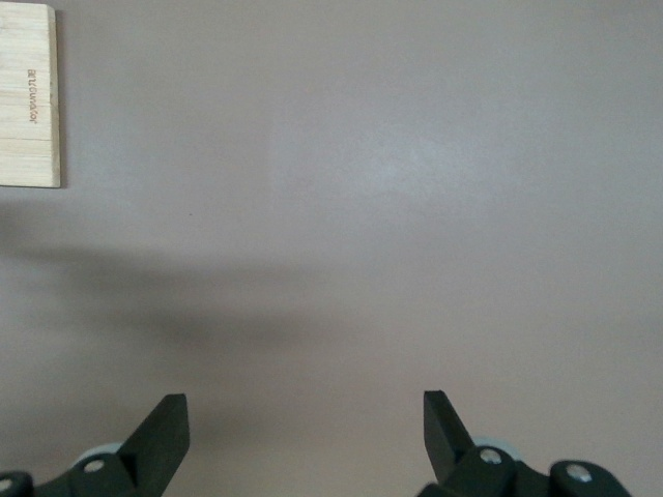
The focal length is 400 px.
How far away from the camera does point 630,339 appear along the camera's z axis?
0.58 meters

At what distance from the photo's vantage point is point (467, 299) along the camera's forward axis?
57.2 centimetres

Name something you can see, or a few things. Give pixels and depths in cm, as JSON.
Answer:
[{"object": "table", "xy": [306, 436], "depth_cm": 59.5}]

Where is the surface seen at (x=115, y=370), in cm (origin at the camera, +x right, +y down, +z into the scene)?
(-32.3, 17.7, 58.7)

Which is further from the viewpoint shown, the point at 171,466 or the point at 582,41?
the point at 582,41

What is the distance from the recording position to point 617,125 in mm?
545

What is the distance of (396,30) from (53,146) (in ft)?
1.61

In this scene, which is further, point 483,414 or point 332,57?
point 483,414

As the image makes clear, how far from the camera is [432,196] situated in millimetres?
558

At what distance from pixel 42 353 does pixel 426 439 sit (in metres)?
0.64

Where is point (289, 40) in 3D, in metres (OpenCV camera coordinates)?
(-0.060, -0.283, 0.538)

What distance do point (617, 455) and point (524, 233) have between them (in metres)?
0.37

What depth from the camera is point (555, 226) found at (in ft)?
1.84

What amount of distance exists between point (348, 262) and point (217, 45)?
0.35m

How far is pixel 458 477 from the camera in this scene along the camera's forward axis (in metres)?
0.10

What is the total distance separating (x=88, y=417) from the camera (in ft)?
1.95

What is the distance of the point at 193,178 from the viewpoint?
0.56 metres

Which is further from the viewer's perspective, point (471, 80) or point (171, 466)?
point (471, 80)
